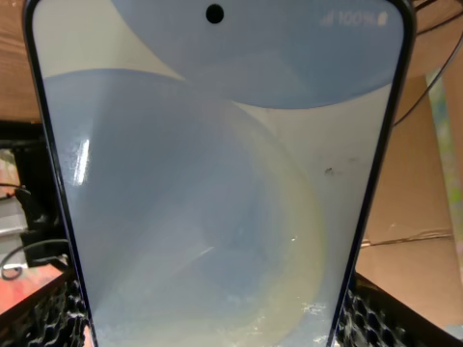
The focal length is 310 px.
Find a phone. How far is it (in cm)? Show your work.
Location: (219, 101)
Edge pixels: (55, 173), (378, 173)
Apparent size = 378 - 55 = 323 px
Actual size: about 7.5 cm
Distance from the camera = focal length * actual size / apparent size = 310 * 7.5 / 323 = 7.2 cm
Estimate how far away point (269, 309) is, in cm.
8.8
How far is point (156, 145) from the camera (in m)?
0.070
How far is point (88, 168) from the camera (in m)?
0.072
